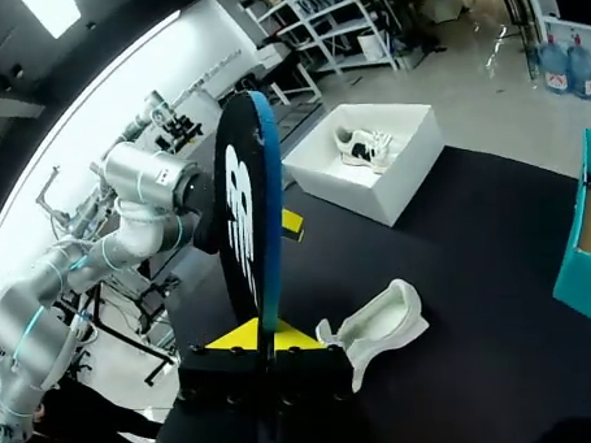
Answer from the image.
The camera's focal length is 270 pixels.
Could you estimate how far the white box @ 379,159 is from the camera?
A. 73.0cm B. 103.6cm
A.
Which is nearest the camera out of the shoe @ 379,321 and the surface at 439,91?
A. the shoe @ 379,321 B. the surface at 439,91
A.
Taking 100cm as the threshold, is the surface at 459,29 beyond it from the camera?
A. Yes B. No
A.
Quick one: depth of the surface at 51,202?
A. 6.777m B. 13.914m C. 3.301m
C.
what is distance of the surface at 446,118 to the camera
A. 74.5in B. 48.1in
A.
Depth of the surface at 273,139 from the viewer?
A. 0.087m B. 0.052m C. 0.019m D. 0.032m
A.
